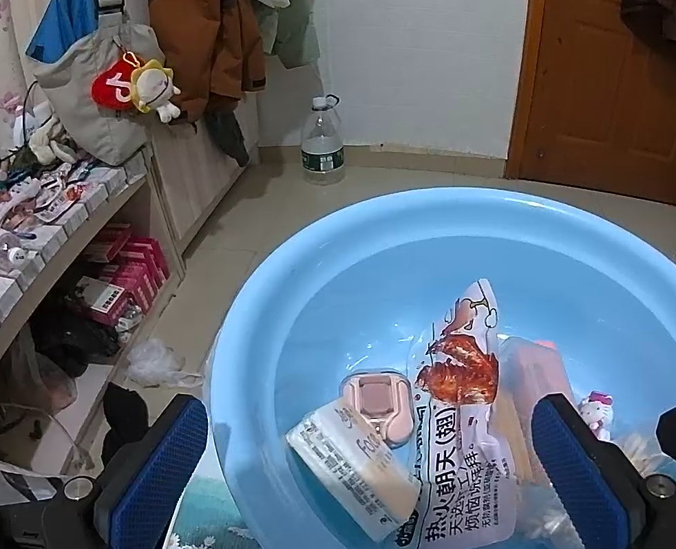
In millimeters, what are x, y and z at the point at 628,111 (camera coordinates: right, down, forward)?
(1083, -626, 1239)

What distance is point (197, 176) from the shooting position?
118.6 cm

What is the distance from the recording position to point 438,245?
0.261 meters

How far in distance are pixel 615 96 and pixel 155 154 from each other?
5.046 feet

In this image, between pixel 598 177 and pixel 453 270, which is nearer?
pixel 453 270

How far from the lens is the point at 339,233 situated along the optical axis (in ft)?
0.777

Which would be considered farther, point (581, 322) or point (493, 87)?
point (493, 87)

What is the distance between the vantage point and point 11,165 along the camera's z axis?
30.28 inches

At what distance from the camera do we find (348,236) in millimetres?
240

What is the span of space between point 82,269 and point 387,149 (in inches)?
45.70

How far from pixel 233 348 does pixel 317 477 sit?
2.68 inches

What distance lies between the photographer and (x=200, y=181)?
121.6cm

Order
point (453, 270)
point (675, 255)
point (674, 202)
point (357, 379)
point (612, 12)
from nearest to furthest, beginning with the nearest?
point (357, 379) < point (453, 270) < point (612, 12) < point (675, 255) < point (674, 202)

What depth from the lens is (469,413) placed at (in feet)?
0.625

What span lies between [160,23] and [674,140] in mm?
1799

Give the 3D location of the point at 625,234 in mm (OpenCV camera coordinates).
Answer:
(177, -26, 218)

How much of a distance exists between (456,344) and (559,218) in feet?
0.348

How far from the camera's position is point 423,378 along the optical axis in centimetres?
24.6

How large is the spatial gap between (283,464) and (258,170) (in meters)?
1.642

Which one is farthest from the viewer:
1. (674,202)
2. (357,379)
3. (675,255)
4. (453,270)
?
(674,202)

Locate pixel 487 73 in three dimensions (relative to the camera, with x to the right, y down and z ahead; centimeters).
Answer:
(52.0, -72.1, 132.0)

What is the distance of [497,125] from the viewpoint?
1.442 meters

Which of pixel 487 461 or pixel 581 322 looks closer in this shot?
pixel 487 461
